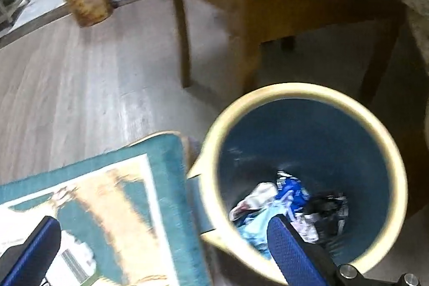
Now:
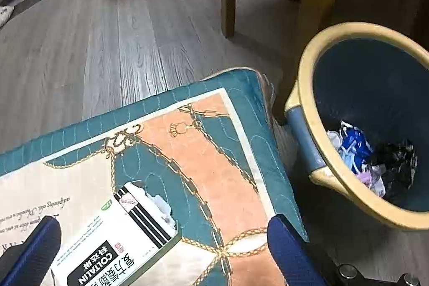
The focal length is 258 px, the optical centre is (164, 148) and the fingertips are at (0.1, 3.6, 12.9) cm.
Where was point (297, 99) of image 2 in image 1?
[198, 169]
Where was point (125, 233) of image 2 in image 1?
[57, 269]
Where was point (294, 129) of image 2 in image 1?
[193, 195]
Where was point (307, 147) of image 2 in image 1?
[200, 213]
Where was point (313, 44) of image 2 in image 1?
[227, 112]
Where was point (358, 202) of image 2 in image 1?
[241, 262]
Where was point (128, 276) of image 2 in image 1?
out of view
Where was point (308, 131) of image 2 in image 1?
[202, 199]
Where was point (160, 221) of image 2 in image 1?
[82, 263]
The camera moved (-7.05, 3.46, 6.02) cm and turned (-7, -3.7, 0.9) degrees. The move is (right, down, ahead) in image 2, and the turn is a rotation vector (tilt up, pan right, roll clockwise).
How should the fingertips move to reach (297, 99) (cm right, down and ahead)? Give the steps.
Match in image 1: (198, 169)
Lens distortion: too large to triangulate
Depth by eye ≈ 22.0 cm
Right of the camera ≈ 12.8 cm
Down from the camera ≈ -4.7 cm
Offset = (right, down, depth) − fingertips = (12.8, -4.7, 22.0) − (0.1, 3.6, 12.9) = (12.7, -8.3, 9.1) cm
Would closing now pinch that exact spot? no
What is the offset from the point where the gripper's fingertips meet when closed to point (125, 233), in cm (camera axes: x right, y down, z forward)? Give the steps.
Match in image 1: (57, 269)
Lens distortion: too large to triangulate
Depth by eye ≈ 22.3 cm
Right of the camera ≈ -3.6 cm
Down from the camera ≈ 7.7 cm
Offset = (right, down, depth) − fingertips = (-3.6, 7.7, 22.3) − (0.1, 3.6, 12.9) = (-3.7, 4.1, 9.4) cm
Would closing now pinch that exact spot? no
